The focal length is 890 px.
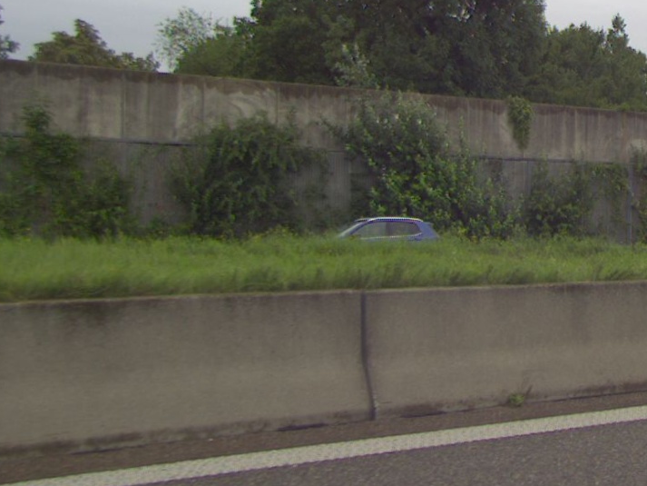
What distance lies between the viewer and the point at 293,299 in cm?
613

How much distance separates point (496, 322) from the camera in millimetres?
6545

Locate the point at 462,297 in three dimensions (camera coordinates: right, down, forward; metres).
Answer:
(1.00, 0.38, 6.45)

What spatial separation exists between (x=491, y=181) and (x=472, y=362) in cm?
2973

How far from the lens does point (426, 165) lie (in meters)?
33.2

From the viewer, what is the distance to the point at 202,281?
6.16 m

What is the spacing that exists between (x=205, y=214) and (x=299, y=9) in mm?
15934

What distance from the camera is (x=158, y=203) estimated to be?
31.4 m

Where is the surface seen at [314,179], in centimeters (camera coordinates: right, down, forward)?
(-24, -219, 3287)

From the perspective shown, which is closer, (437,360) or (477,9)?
(437,360)

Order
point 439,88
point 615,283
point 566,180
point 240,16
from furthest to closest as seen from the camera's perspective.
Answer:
1. point 240,16
2. point 439,88
3. point 566,180
4. point 615,283

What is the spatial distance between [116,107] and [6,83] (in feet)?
10.2

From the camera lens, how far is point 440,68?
37394 millimetres

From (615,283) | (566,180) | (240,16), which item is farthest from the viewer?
(240,16)

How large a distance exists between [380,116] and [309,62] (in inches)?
794

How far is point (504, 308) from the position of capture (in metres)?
6.51

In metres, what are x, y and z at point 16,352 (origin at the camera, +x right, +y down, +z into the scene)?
(-1.66, 0.59, 5.67)

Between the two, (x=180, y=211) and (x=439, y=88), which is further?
(x=439, y=88)

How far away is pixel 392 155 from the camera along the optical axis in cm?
3313

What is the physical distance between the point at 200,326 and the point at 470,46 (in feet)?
111

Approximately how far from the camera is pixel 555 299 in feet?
21.9

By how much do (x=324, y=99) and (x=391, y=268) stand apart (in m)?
27.4
